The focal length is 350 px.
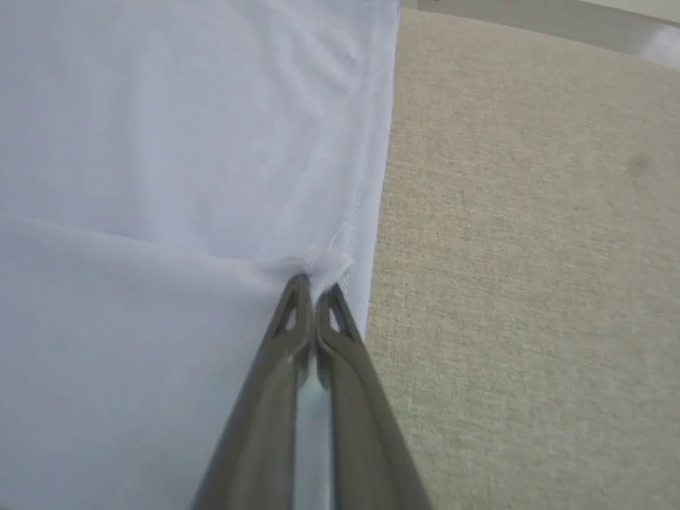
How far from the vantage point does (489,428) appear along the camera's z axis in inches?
5.05

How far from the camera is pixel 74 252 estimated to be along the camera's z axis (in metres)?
0.124

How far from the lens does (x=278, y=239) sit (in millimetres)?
142

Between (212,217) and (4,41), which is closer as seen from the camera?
(212,217)

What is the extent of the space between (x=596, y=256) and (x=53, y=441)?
224 mm

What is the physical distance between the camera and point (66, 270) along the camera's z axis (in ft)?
0.398

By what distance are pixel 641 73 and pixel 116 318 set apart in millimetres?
343

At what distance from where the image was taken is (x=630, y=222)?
0.180 metres

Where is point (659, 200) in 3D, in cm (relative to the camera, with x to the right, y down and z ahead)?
(16.2, -2.8, 19.1)

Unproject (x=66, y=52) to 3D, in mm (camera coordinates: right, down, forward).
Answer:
(-152, -113, 174)

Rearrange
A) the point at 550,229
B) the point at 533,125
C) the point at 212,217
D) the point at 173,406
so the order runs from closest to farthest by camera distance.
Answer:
1. the point at 173,406
2. the point at 212,217
3. the point at 550,229
4. the point at 533,125

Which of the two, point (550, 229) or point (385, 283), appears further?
point (550, 229)

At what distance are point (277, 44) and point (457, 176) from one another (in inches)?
5.06

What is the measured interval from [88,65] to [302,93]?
0.118 metres

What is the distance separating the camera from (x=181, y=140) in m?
0.157

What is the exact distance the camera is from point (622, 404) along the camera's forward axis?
0.465 ft

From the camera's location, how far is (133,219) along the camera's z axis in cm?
13.7

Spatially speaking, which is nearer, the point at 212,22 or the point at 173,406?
the point at 173,406

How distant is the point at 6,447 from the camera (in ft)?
0.319

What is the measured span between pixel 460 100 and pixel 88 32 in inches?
8.58

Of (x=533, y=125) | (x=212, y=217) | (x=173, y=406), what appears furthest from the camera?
(x=533, y=125)

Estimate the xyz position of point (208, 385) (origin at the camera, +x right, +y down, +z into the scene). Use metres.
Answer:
(-0.043, 0.043, 0.112)

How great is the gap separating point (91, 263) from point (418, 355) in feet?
0.423
